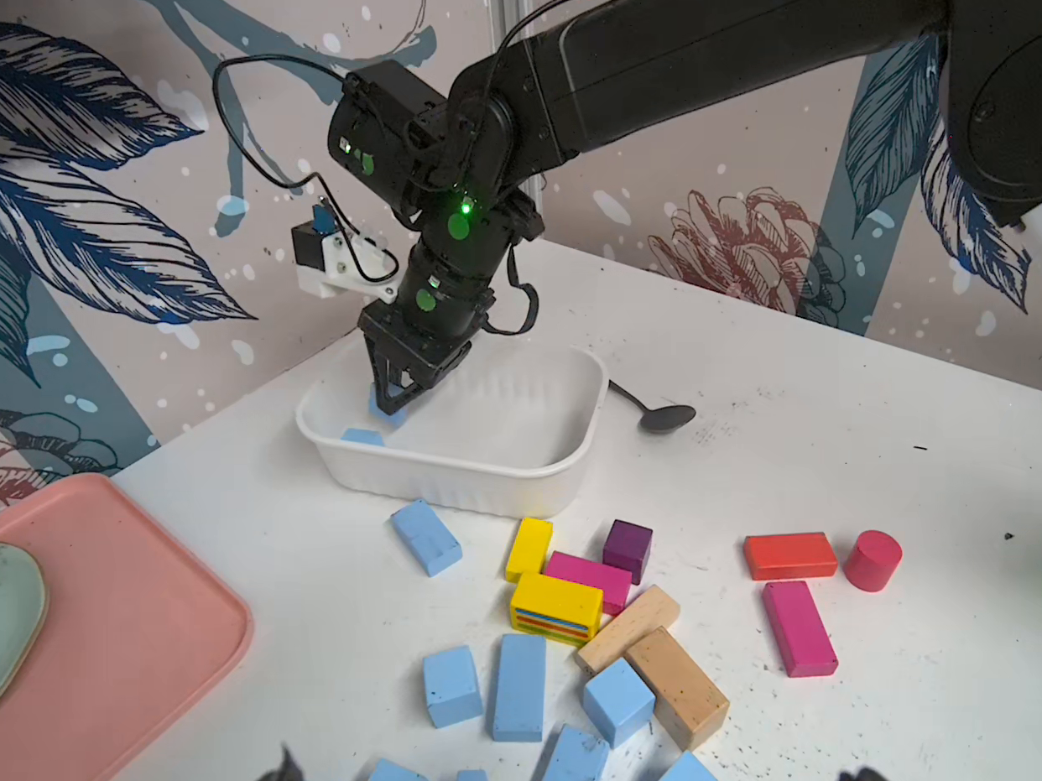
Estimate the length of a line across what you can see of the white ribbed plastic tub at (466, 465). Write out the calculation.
Actual size ≈ 25.0 cm
Opposite edges: (306, 393), (591, 440)
Apparent size = √((591 - 306)² + (440 - 393)²) = 289 px
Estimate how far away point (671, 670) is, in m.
0.337
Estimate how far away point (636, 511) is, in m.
0.464
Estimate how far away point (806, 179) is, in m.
0.643
